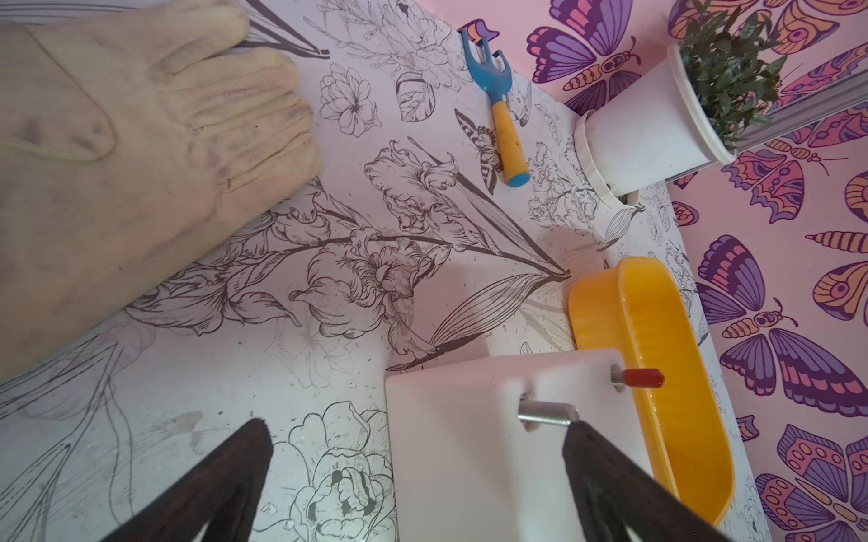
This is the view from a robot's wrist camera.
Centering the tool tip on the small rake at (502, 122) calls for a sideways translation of 9.8 cm right.
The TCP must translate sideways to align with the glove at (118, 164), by 15.7 cm left.
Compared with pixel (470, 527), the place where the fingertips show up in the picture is higher.
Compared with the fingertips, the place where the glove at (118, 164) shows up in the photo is higher.
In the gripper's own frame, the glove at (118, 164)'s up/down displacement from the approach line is 6.1 cm up.
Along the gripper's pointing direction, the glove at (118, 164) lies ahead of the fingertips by 10.2 cm.
